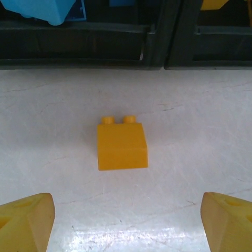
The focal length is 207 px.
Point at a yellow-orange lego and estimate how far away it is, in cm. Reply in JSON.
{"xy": [122, 145], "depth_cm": 13.1}
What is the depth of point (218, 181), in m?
0.17
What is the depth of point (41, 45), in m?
0.12
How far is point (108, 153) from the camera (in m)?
0.13
